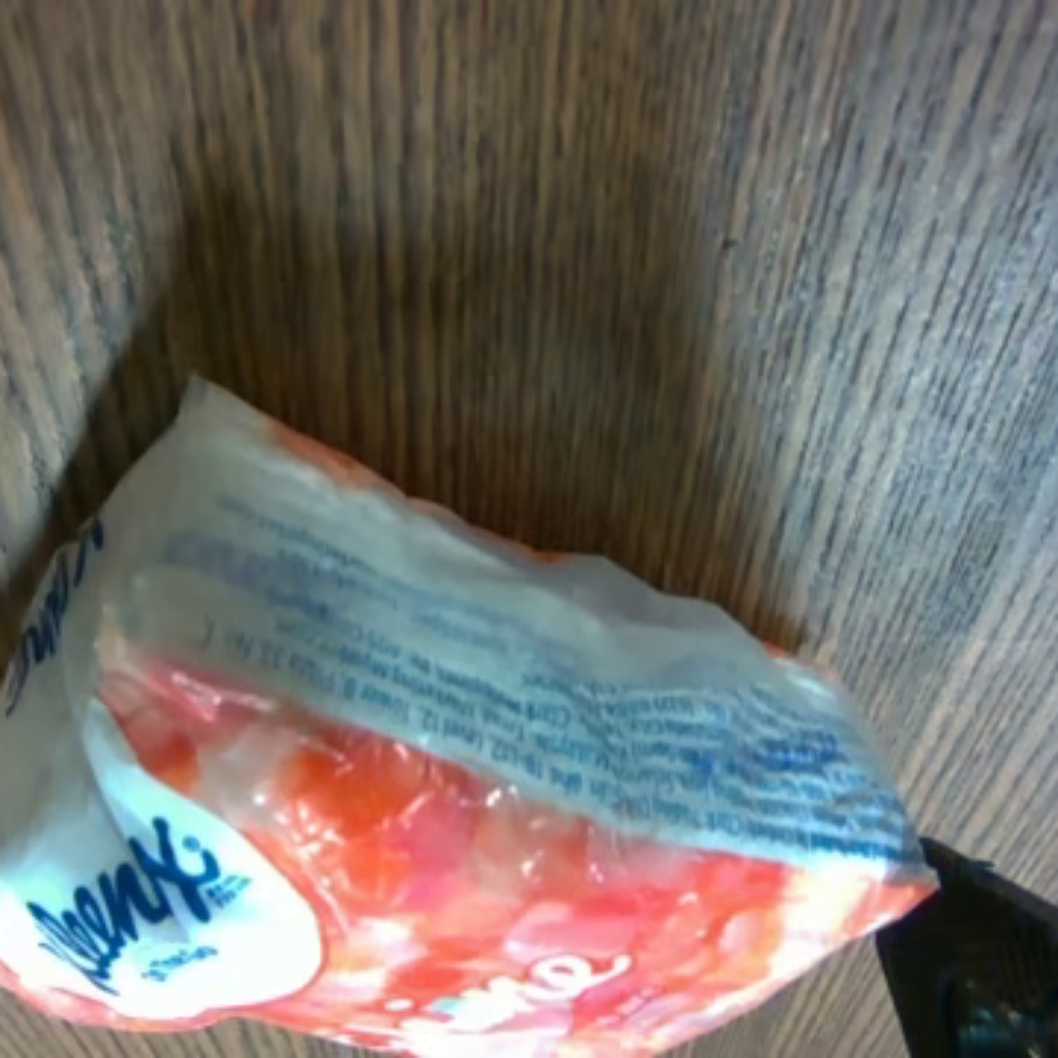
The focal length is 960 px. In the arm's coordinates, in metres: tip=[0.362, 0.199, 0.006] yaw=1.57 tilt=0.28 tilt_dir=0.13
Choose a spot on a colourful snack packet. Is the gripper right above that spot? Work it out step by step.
Colourful snack packet: at (421, 803)
Where the gripper would land: (421, 875)
Error right in the image ≈ 0.000 m
Error up in the image ≈ 0.028 m
Image right, in the arm's axes = (cos(yaw), sin(yaw)) = (cos(1.57), sin(1.57)) = (0.001, 1.000)
Image up, in the arm's axes = (-sin(yaw), cos(yaw)) = (-1.000, 0.001)
Move = error right * image right + error up * image up = 0.000 * (0.001, 1.000) + 0.028 * (-1.000, 0.001) = (-0.028, 0.000) m
Target = tip + move = (0.362, 0.199) + (-0.028, 0.000) = (0.334, 0.199) m
Distance to move = sqrt((-0.028)^2 + 0.000^2) = 0.028 m
Lined up (within 0.02 m)? 0.028 >= 0.02, so no
